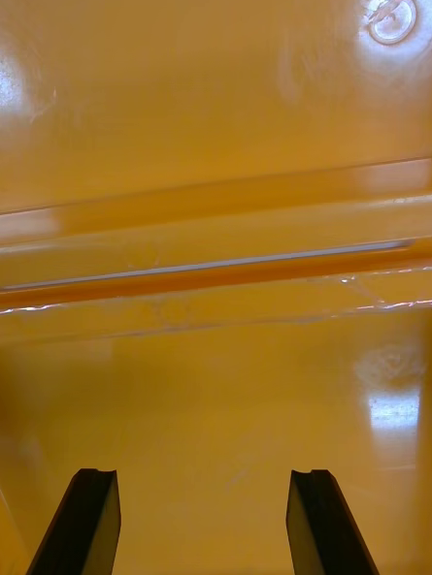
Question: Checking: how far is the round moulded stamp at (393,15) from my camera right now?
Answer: approx. 158 millimeters

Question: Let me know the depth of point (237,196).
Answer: approx. 171 millimeters

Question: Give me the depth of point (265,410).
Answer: approx. 223 millimeters

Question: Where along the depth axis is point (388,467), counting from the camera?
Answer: approx. 237 millimeters

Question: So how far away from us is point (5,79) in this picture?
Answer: approx. 166 millimeters

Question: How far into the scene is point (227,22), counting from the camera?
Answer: approx. 159 millimeters

